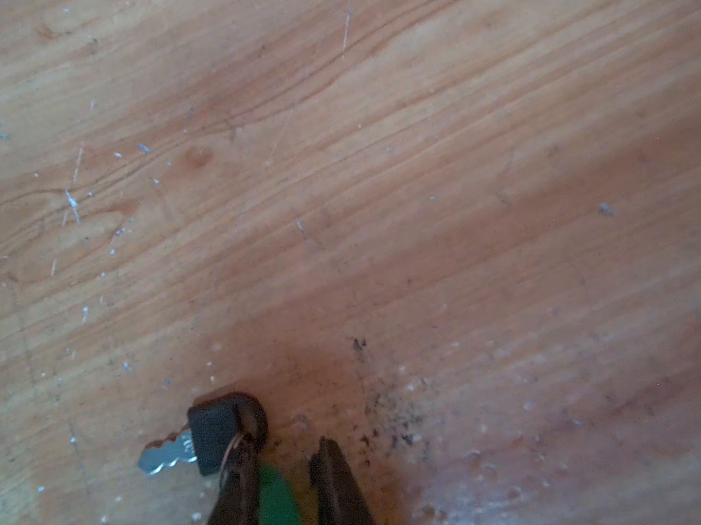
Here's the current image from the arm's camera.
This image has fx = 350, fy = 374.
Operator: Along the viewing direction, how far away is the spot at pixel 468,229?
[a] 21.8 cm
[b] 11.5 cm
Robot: [b] 11.5 cm
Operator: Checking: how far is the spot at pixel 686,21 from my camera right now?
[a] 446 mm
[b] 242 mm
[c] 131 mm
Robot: [c] 131 mm
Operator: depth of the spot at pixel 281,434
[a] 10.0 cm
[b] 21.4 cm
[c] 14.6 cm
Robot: [a] 10.0 cm
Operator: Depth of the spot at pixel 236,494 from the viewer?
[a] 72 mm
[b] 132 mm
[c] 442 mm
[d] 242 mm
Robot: [a] 72 mm
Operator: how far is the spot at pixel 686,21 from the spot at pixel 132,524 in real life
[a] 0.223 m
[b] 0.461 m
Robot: [a] 0.223 m
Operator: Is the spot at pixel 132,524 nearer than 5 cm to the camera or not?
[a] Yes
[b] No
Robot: [b] No
